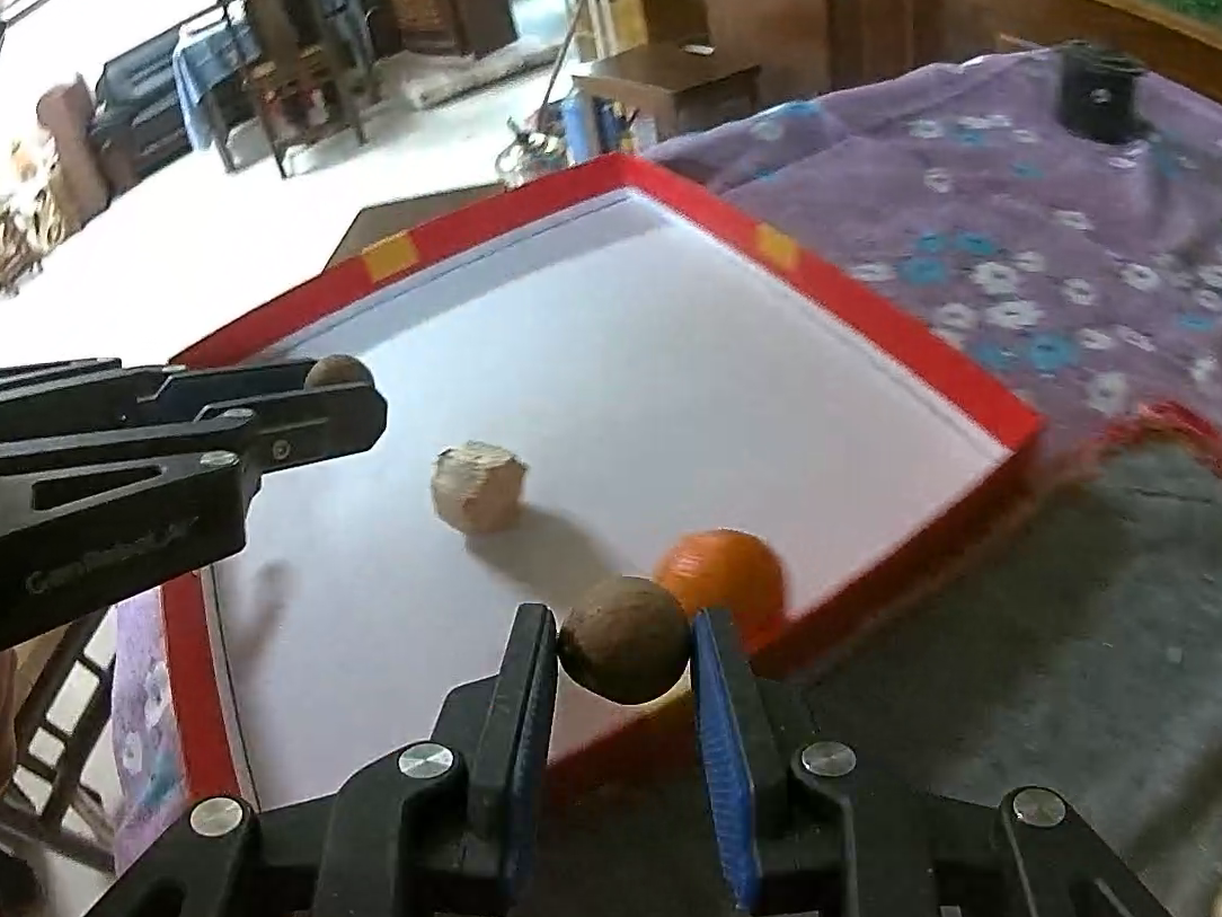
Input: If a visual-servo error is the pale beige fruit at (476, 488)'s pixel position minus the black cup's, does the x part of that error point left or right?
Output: Left
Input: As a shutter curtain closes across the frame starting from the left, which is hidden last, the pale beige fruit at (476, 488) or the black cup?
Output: The black cup
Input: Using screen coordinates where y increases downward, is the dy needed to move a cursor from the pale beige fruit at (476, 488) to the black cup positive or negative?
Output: Negative
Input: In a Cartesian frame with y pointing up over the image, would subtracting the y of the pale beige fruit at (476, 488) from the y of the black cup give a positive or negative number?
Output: Positive
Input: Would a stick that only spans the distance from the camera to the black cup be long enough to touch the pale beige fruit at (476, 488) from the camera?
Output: Yes
